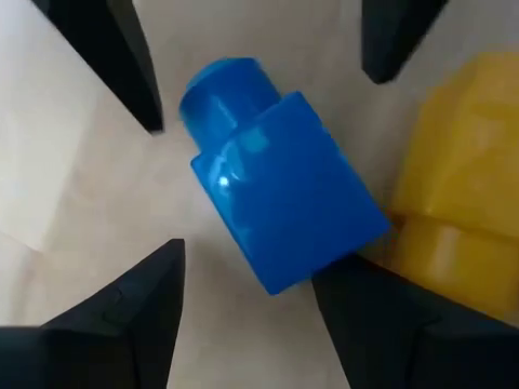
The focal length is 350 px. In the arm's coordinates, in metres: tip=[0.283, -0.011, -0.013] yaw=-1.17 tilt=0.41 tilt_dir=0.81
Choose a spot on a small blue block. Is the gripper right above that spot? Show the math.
Small blue block: pixel (280, 189)
Going straight down, the gripper lands at: (245, 258)
Gap right in the image ≈ 0.011 m
Gap up in the image ≈ 0.019 m
Image right, in the arm's axes = (cos(yaw), sin(yaw)) = (cos(-1.17), sin(-1.17)) = (0.390, -0.921)
Image up, in the arm's axes = (-sin(yaw), cos(yaw)) = (0.921, 0.390)
Move = gap right × image right + gap up × image up = 0.011 × (0.390, -0.921) + 0.019 × (0.921, 0.390) = (0.022, -0.003) m
Target = tip + move = (0.283, -0.011) + (0.022, -0.003) = (0.305, -0.014) m
Distance to move = √(0.022² + (-0.003)²) = 0.022 m
Lined up (within 0.02 m)? 0.022 ≥ 0.02, so no
